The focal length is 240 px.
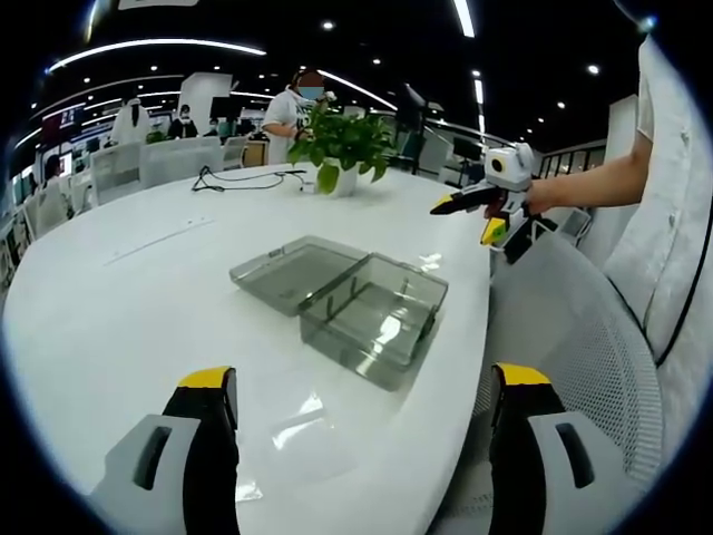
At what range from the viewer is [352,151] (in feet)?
2.139

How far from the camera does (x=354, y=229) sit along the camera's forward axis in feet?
1.720

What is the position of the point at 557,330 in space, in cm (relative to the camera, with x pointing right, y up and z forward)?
(23.1, -7.6, 19.7)

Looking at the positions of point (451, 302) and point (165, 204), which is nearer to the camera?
point (451, 302)

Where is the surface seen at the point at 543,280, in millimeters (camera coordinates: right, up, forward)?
(270, -21, 273)

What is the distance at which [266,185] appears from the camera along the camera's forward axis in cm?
76.8

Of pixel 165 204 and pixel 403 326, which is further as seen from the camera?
pixel 165 204

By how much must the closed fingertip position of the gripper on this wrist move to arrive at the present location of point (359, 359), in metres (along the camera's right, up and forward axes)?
(-0.006, -0.024, 0.080)

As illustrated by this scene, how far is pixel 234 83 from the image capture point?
3494mm

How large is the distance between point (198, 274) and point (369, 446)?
0.309 metres

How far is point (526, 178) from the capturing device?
0.311 meters

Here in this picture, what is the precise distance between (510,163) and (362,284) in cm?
31.3

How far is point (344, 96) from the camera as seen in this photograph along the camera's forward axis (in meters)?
4.421

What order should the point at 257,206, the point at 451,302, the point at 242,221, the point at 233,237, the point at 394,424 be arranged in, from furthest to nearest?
the point at 257,206 → the point at 242,221 → the point at 233,237 → the point at 451,302 → the point at 394,424

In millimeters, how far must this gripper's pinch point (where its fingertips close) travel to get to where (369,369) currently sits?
92

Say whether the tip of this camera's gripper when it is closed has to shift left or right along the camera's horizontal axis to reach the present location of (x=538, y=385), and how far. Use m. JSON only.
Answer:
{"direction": "right", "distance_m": 0.073}

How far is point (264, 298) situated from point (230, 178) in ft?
2.715

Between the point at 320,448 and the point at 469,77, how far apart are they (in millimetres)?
5141

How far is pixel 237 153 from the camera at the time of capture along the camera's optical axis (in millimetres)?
2417

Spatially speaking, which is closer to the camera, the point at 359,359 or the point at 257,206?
the point at 359,359

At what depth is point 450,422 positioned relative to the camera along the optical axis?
6.64 inches

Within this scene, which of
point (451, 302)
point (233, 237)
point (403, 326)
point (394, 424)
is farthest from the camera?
point (233, 237)

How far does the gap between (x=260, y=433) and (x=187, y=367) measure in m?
0.097

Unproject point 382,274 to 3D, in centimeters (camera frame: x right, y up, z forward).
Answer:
(3.0, -1.2, 33.0)

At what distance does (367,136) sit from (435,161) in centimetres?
514.4

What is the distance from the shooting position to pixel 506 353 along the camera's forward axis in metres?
0.242

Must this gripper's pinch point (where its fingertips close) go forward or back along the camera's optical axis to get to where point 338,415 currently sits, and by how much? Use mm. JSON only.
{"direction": "forward", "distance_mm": 51}
